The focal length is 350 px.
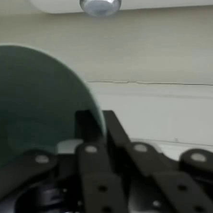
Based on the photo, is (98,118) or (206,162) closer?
(206,162)

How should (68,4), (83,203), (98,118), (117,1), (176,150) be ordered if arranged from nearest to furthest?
(83,203) < (98,118) < (117,1) < (176,150) < (68,4)

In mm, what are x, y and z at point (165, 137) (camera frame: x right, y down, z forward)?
(63, 34, 414)

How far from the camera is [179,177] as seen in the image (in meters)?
0.11

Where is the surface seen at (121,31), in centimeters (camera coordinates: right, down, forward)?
(1.7, -9.1, 43.2)

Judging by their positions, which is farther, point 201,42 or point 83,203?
point 201,42

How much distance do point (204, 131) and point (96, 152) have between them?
300 millimetres

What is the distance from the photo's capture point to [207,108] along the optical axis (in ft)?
1.35

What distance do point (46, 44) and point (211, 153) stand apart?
35.1cm

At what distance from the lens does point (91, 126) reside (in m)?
0.15

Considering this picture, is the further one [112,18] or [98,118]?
[112,18]

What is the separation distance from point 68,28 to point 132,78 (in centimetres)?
10.5

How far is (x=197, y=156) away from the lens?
5.07 inches

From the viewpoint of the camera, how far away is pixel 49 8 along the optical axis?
17.66 inches

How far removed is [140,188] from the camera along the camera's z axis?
117mm

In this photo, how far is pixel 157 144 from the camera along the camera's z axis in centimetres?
41.4

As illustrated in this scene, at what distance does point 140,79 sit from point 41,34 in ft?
0.47

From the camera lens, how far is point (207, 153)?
0.13 metres

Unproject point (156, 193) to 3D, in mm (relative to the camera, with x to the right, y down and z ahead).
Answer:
(13, 24, 105)

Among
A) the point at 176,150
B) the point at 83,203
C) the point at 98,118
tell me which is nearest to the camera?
the point at 83,203

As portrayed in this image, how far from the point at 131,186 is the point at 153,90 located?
304 mm

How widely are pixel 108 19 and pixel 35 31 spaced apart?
0.322 ft

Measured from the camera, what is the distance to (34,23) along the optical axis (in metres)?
0.46
